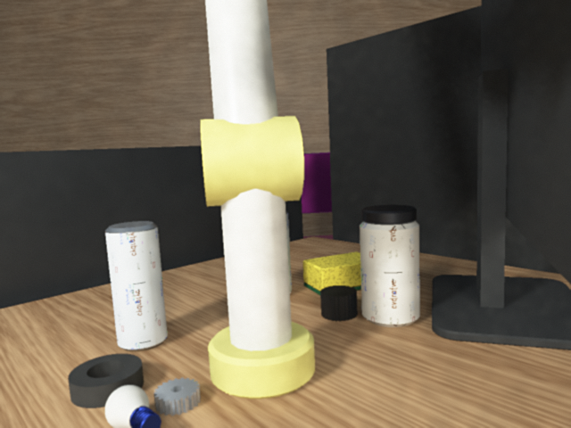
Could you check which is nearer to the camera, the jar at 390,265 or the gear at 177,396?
The gear is closest.
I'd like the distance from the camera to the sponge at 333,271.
That's 0.62m.
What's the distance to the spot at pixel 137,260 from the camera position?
0.46m from the camera.
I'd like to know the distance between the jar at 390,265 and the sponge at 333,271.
Close to 0.14m.
